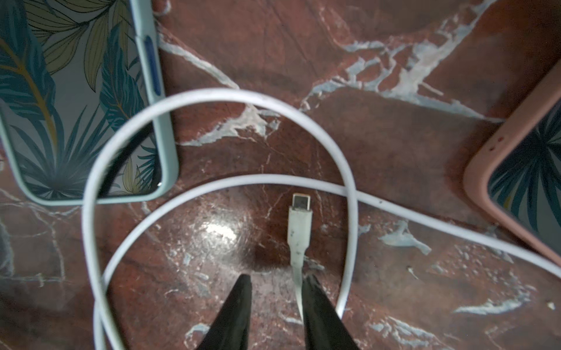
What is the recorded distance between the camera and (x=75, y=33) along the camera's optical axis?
7.9 cm

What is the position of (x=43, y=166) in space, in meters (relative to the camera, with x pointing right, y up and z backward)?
(-0.108, 0.002, -0.091)

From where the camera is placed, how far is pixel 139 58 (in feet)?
0.26

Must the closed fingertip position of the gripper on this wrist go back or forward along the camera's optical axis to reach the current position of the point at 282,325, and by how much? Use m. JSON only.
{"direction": "forward", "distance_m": 0.017}

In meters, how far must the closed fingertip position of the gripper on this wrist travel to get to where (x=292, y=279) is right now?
0.01

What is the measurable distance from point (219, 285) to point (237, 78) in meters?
0.10

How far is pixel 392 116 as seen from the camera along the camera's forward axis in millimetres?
88

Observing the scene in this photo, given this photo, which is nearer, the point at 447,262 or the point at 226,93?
the point at 226,93

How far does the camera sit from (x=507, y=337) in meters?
0.11

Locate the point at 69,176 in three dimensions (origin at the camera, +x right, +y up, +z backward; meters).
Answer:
(-0.096, -0.002, -0.092)

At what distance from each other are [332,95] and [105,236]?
13.5cm

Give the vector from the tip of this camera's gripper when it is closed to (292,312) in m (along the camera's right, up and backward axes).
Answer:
(0.009, -0.023, -0.015)

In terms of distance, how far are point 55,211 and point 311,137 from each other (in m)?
0.14

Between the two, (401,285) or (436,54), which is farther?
(401,285)

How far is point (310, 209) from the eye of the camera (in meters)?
0.10

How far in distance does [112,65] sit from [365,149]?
0.11m

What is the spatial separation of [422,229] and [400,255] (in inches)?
0.65

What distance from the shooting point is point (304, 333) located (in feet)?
0.37

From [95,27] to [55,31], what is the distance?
1.8cm

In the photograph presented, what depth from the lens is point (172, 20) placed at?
8.4 centimetres

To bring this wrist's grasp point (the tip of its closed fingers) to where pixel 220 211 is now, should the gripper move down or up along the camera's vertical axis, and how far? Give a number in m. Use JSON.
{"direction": "up", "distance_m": 0.032}

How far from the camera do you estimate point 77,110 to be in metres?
0.09

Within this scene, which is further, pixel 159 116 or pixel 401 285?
pixel 401 285

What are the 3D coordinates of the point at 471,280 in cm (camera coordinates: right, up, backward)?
(10.1, -5.2, -10.2)

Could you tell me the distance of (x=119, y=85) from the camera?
82mm
